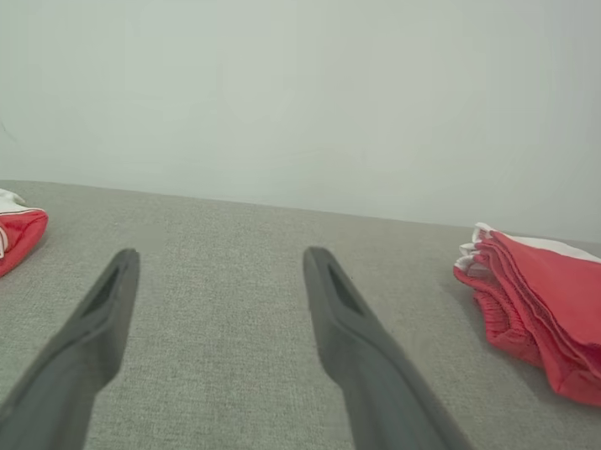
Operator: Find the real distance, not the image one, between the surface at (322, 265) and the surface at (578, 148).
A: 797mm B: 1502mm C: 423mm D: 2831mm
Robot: A
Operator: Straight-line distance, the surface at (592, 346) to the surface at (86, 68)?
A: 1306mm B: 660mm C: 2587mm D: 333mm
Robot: B
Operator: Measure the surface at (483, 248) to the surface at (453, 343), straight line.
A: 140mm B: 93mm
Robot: B
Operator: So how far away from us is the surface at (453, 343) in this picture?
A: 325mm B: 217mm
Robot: A
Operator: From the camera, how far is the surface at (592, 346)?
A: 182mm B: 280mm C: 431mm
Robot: B
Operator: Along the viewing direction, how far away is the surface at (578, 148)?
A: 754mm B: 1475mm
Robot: A
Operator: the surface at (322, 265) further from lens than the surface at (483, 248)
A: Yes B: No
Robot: B
